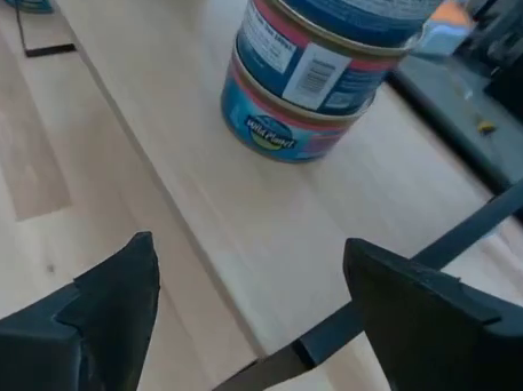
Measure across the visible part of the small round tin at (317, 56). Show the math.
Actual size ≈ 7.1 cm
Endpoints: (242, 27), (381, 82)
Size in pixels = √((381 - 242)² + (82 - 27)²) = 149 px
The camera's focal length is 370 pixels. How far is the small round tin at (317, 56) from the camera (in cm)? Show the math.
Depth = focal length × actual size / size in pixels = 370 × 7.1 / 149 = 17.6 cm
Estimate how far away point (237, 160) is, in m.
0.211
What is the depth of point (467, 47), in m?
2.664
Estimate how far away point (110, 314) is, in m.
0.067
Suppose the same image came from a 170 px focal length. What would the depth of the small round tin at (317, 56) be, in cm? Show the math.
Depth = focal length × actual size / size in pixels = 170 × 7.1 / 149 = 8.1 cm
